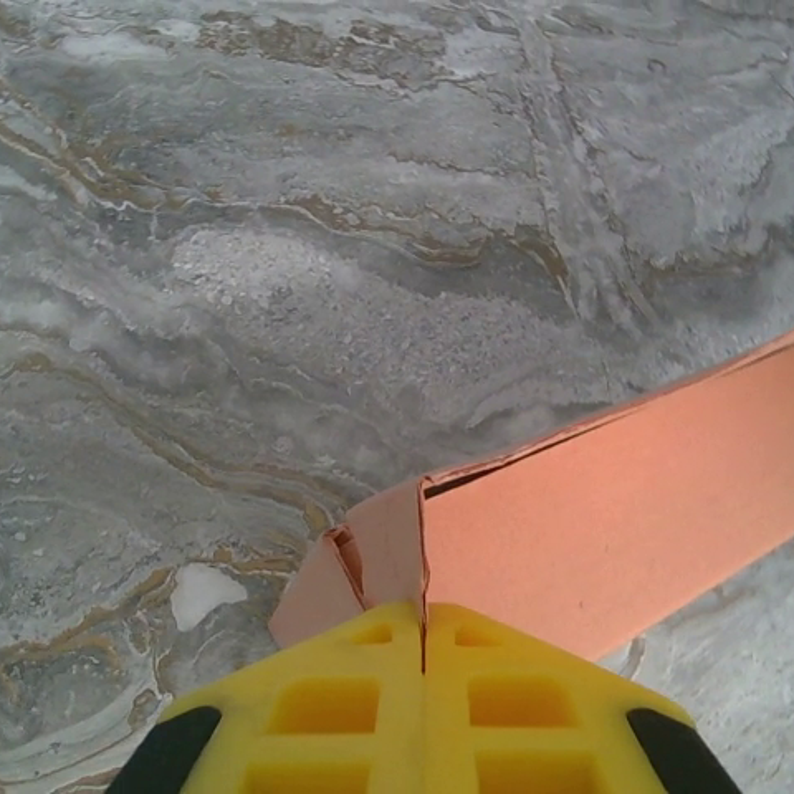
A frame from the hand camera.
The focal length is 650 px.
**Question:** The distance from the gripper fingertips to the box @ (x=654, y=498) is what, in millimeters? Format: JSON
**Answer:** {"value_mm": 69}

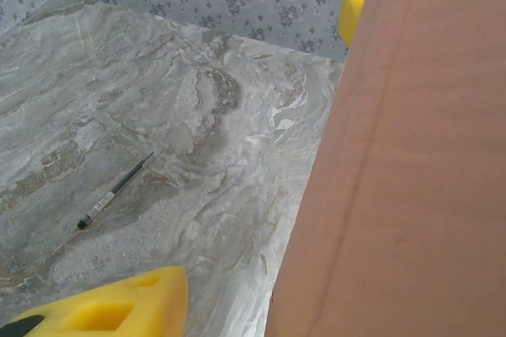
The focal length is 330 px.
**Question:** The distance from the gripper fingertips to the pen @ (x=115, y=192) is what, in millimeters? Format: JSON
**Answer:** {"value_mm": 355}

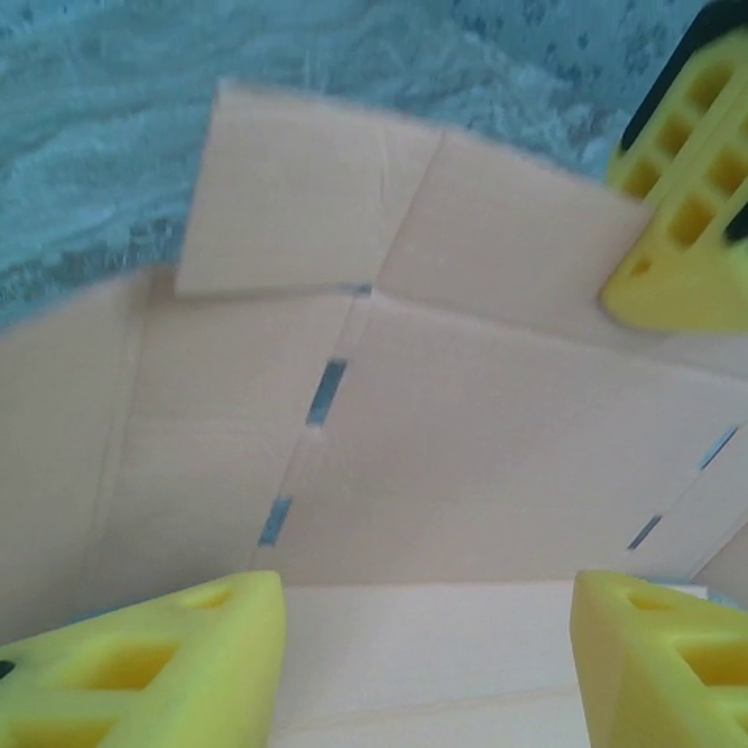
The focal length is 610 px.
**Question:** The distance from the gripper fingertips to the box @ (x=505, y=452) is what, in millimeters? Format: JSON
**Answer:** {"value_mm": 86}

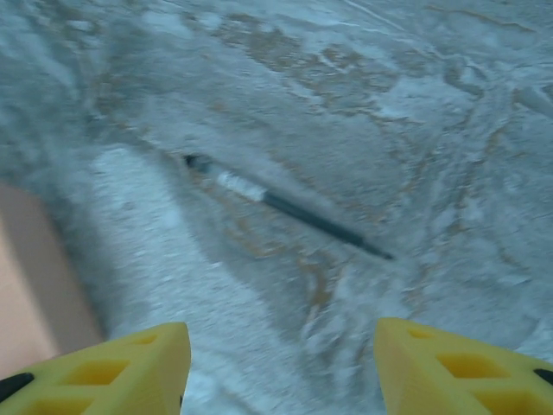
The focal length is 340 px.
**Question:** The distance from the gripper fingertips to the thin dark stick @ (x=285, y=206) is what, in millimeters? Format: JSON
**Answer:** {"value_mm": 106}

